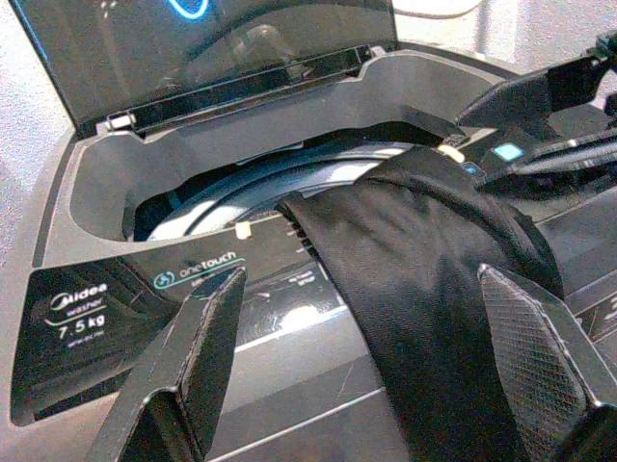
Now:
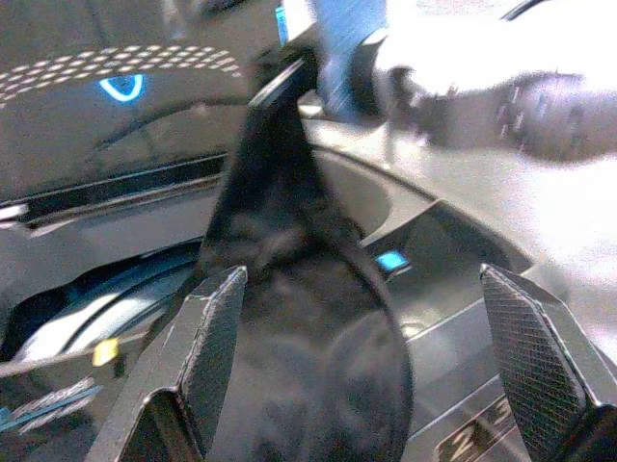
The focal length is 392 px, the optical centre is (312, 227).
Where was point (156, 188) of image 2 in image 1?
[245, 96]
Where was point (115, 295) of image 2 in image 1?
[213, 200]
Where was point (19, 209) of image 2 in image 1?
[129, 119]
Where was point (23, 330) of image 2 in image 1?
[145, 228]
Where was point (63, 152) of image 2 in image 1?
[161, 62]
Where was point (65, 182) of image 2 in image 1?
[164, 92]
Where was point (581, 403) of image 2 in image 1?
on the gripper
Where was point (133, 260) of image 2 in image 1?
[227, 168]
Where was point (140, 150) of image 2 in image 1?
[229, 57]
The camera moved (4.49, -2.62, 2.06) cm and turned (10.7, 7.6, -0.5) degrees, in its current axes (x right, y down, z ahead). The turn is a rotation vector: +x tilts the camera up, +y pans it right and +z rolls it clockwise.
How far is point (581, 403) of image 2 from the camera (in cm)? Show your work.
Same point in image 1: it moves with the camera, so can't triangulate
Estimated depth ~ 6.3 cm
